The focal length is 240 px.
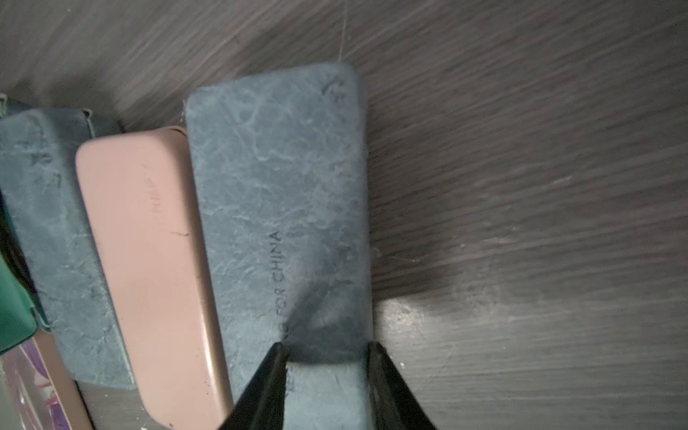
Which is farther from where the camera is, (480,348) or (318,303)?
(480,348)

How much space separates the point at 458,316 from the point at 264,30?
5.72 inches

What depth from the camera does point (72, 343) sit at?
0.160 meters

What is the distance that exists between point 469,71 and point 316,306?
0.096 m

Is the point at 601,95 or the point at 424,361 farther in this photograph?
the point at 424,361

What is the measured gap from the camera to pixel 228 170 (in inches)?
3.36

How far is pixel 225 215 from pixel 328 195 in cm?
3.9

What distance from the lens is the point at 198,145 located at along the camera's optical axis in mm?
86

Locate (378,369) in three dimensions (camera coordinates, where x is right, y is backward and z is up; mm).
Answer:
(14, -77, -46)

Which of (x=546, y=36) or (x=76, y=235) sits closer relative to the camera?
(x=546, y=36)

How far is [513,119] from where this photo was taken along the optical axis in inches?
3.35

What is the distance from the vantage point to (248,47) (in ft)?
0.359

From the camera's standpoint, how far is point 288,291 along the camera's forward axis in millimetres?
88

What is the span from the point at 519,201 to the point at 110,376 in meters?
0.248

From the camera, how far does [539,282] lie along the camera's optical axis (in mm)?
94

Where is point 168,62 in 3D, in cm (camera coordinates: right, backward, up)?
(-8.6, -12.5, 7.4)

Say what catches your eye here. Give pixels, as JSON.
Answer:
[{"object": "blue-grey textured glasses case", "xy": [275, 187]}]

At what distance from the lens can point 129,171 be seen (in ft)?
0.357
